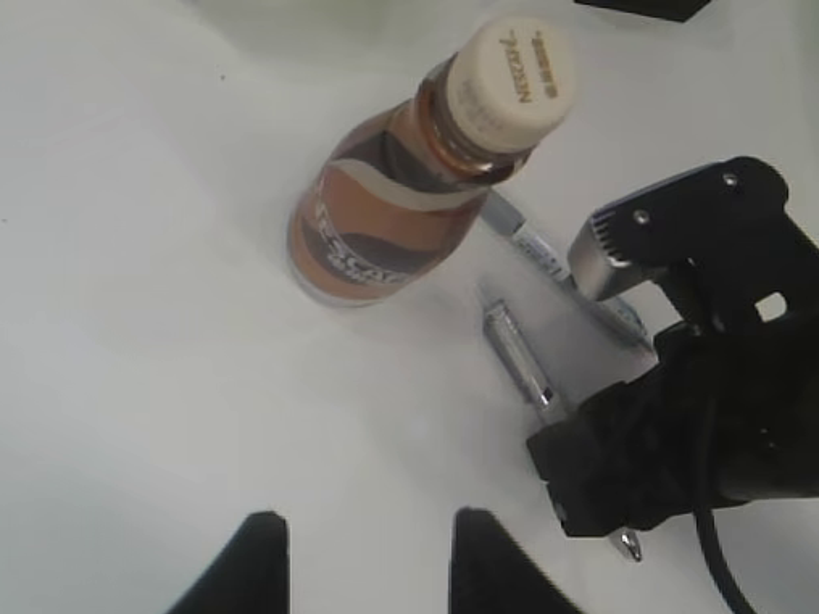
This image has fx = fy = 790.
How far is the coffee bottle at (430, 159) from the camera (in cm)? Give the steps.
Actual size: about 4.5 cm
Endpoints: (377, 115), (483, 202)
Size in pixels = sqrt((483 - 377)^2 + (202 - 115)^2) = 137 px
Depth = focal length * actual size / size in pixels = 790 * 4.5 / 137 = 25.9 cm
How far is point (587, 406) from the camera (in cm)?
32.5
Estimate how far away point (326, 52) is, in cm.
37.2
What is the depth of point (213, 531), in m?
0.322
